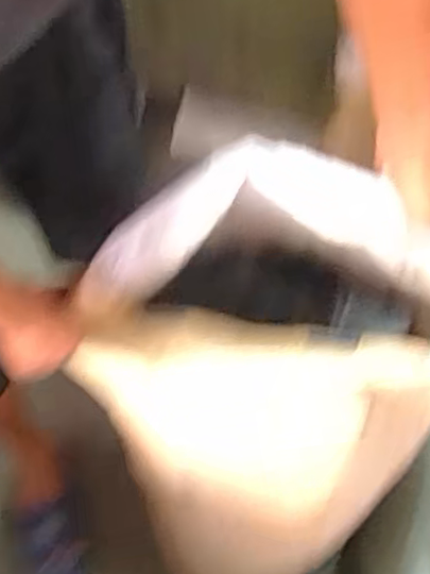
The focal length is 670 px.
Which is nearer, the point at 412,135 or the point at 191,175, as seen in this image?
the point at 412,135

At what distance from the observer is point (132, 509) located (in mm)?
1097

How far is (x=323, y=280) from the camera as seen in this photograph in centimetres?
85.2

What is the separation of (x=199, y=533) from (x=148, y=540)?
217 mm

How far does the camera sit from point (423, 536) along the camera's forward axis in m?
0.995

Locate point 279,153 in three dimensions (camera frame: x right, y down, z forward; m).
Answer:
(0.071, -0.147, 0.754)

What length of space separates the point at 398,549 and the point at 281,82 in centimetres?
88.6

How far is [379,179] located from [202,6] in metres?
0.790

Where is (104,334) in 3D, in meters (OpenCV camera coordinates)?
(-0.112, 0.048, 0.666)

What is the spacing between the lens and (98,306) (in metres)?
0.680

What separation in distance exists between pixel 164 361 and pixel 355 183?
28.2 cm

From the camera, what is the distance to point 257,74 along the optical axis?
4.432 ft

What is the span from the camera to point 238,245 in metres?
0.894

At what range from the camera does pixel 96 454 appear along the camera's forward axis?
3.721 ft

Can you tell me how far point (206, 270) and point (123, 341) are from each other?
248 mm

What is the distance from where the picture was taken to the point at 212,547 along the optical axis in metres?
0.919

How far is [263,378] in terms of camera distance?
65.8 centimetres

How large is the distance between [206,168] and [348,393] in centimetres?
28.6

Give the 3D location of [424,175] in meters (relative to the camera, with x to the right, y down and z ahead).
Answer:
(0.179, -0.095, 0.591)

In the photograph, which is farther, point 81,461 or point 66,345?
point 81,461

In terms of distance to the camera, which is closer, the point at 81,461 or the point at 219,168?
the point at 219,168

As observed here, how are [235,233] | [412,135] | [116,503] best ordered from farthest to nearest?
1. [116,503]
2. [235,233]
3. [412,135]

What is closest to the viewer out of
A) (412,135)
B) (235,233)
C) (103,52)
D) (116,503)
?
(412,135)
